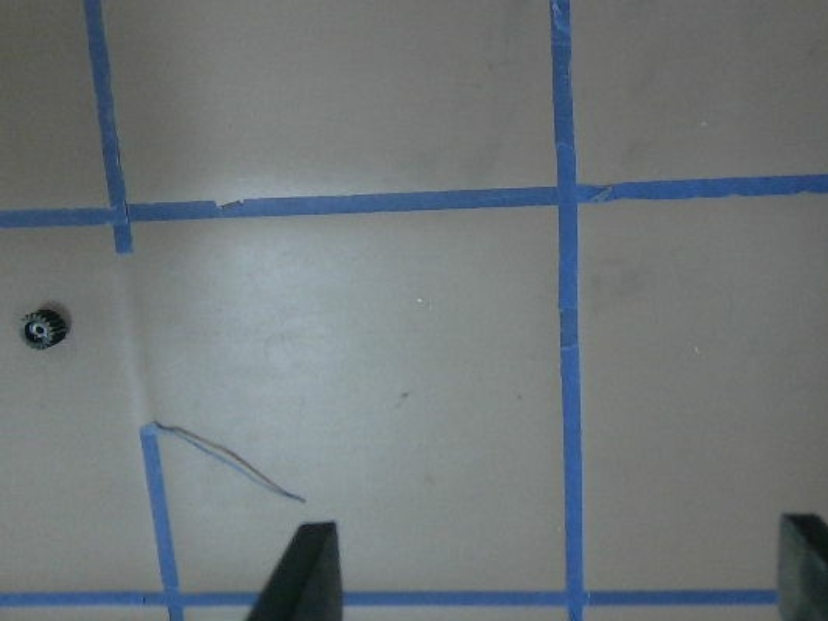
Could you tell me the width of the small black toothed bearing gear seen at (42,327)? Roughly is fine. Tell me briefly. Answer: Looks like 25 mm.
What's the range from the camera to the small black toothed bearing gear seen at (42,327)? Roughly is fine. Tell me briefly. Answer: Estimated at 409 mm.
